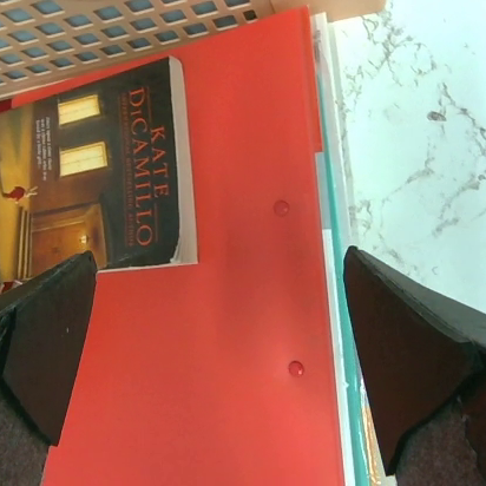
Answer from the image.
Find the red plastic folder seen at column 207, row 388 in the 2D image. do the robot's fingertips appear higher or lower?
The robot's fingertips are higher in the 2D image.
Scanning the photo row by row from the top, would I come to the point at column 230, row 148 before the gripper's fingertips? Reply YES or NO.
YES.
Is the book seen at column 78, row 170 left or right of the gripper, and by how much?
3.7 in to the left, roughly.
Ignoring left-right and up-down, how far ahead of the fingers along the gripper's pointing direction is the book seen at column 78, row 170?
Estimated 5.3 in.
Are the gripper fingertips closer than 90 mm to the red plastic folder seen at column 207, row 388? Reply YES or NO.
NO.
